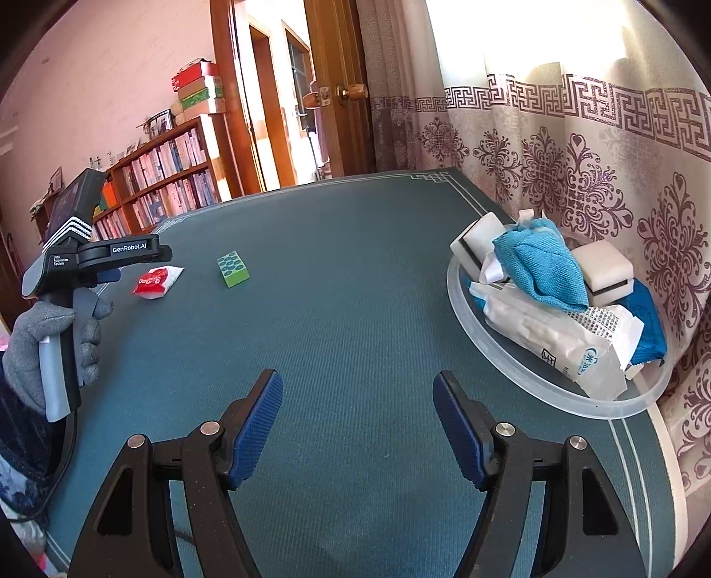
Query: If I'm looking through this camera, how far away is the surface at 310,447 in inches? Round it.
Result: The camera is 6 inches from the surface at 310,447.
Query: Now find how far the surface at 310,447 is from the surface at 419,471. (in inches) Round it.
Result: approx 3 inches
Query: Please determine how far apart the surface at 404,161 and the surface at 249,98 are. (in inches) Round it.
Result: approx 41 inches
Query: How far back from the lens is the surface at 249,98 in inches? Round it.
Result: 45 inches, roughly.
Query: The surface at 404,161 vs the surface at 541,274: is the first one nearer the camera?
Result: No
Query: Could you estimate how far the surface at 299,360 is from the camera in inches? Round it.
Result: The depth is 8 inches.
Query: The surface at 419,471: how much farther than the surface at 443,391 in inches? Round it.
Result: The gap is 1 inch.
